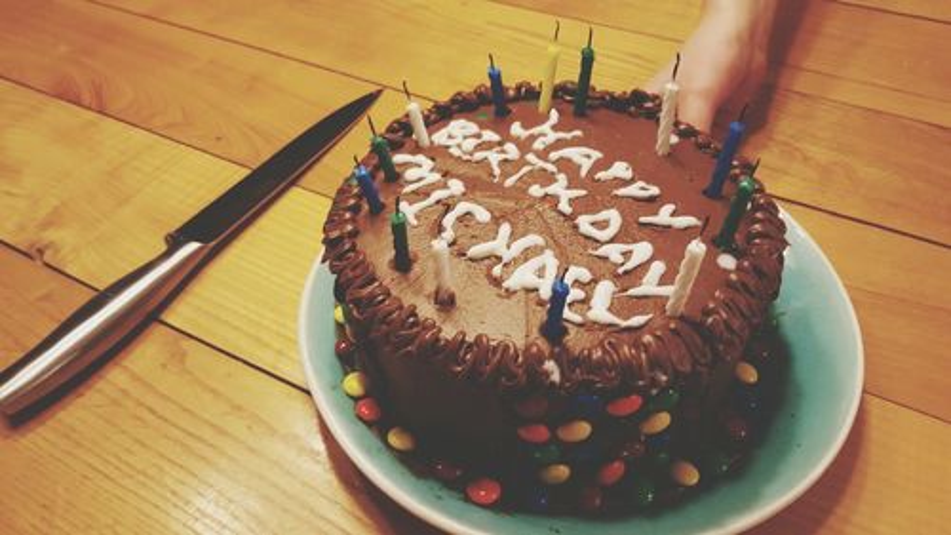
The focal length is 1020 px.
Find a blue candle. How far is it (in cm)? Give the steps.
Position in the image: (725, 157)
Edge pixels: (710, 197), (744, 107)
Size in pixels = √((744 - 710)² + (197 - 107)²) = 96 px
Actual size ≈ 4.8 cm
Depth = focal length · actual size / size in pixels = 1020 · 4.8 / 96 = 51.0 cm
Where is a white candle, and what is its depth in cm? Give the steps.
Position in the image: (685, 277)
Edge pixels: (672, 317), (698, 238)
Size in pixels = √((698 - 672)² + (317 - 238)²) = 83 px
Actual size ≈ 3.5 cm
Depth = focal length · actual size / size in pixels = 1020 · 3.5 / 83 = 43.0 cm
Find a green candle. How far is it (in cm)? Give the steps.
Position in the image: (584, 77)
Edge pixels: (579, 115), (590, 29)
Size in pixels = √((590 - 579)² + (115 - 29)²) = 87 px
Actual size ≈ 4.8 cm
Depth = focal length · actual size / size in pixels = 1020 · 4.8 / 87 = 56.3 cm
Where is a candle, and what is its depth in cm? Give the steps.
Position in the image: (668, 111)
Edge pixels: (660, 155), (678, 52)
Size in pixels = √((678 - 660)² + (155 - 52)²) = 105 px
Actual size ≈ 5.4 cm
Depth = focal length · actual size / size in pixels = 1020 · 5.4 / 105 = 52.5 cm
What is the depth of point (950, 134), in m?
0.663
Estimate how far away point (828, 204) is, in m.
0.623
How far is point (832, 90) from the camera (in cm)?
70.3
